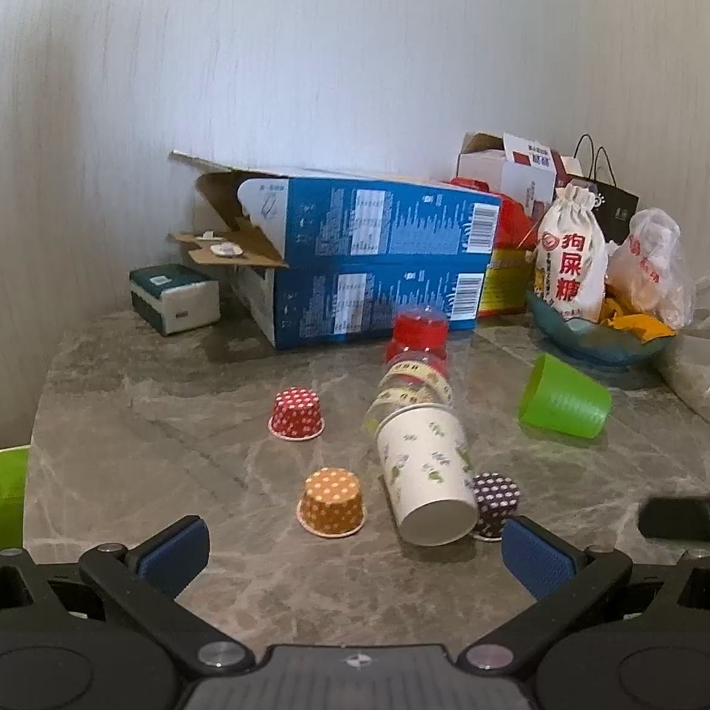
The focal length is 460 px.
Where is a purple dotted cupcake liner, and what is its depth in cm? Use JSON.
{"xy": [498, 502], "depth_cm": 29.8}
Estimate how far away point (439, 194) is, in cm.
50.7
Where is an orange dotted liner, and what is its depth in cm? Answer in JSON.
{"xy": [332, 502], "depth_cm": 29.0}
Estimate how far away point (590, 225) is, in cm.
52.3
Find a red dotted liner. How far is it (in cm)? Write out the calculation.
Position in the image: (297, 414)
Edge pixels: (295, 386), (295, 441)
Size in pixels = 441 - 386 = 55 px
Actual size ≈ 4.8 cm
Distance = focal length · actual size / size in pixels = 460 · 4.8 / 55 = 40.1 cm
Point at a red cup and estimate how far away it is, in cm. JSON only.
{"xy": [419, 335], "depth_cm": 46.6}
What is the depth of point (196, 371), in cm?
47.7
